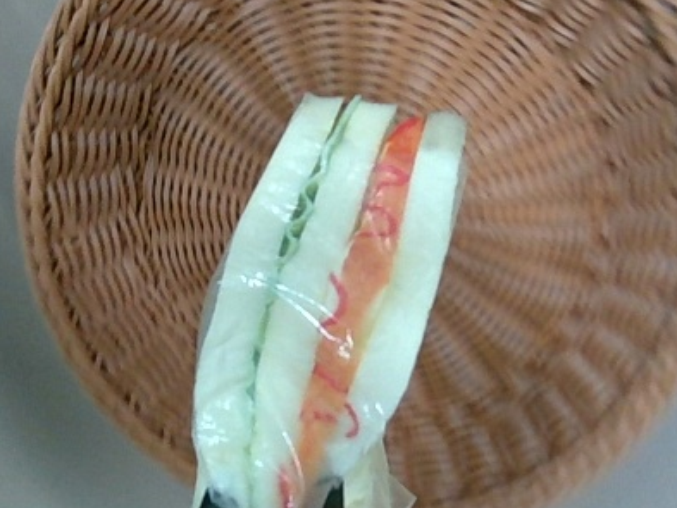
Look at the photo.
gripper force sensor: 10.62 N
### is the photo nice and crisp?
no, it's a bit soft and grainy, with fine detail smeared.

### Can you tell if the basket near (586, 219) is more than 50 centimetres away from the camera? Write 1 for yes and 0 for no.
0

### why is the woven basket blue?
it's not blue, it's brown

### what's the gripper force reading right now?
the gripper force sensor reads 10.62 N.

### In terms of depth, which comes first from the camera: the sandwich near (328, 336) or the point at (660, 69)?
The sandwich near (328, 336)

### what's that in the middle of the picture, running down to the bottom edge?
it's a sandwich in clear plastic wrap.

